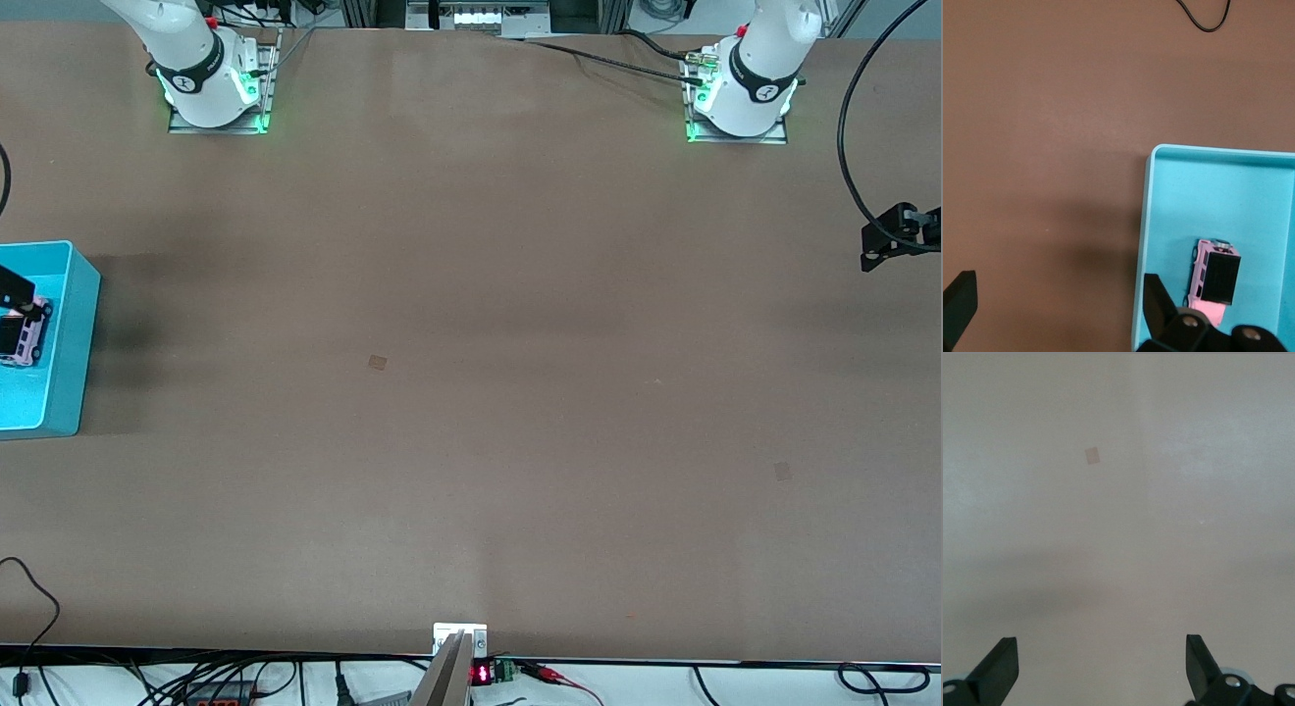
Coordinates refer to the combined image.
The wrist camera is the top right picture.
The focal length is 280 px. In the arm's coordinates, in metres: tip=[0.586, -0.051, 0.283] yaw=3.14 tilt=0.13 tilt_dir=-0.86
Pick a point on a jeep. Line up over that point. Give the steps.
Jeep: pixel (1213, 275)
Going straight down, the gripper lands at: (1088, 211)
Offset right in the picture ~ 0.173 m
Offset up in the picture ~ -0.081 m
Picture right, in the arm's axes = (cos(yaw), sin(yaw)) = (cos(3.14), sin(3.14)) = (-1.000, 0.002)
Picture up, in the arm's axes = (-sin(yaw), cos(yaw)) = (-0.002, -1.000)
Move = offset right * picture right + offset up * picture up = 0.173 * (-1.000, 0.002) + (-0.081) * (-0.002, -1.000) = (-0.173, 0.081) m
Target = tip + move = (0.586, -0.051) + (-0.173, 0.081) = (0.413, 0.030) m
Distance to move = sqrt((-0.173)**2 + 0.081**2) = 0.191 m
Lined up to begin with (within 0.02 m)? 0.191 >= 0.02, so no
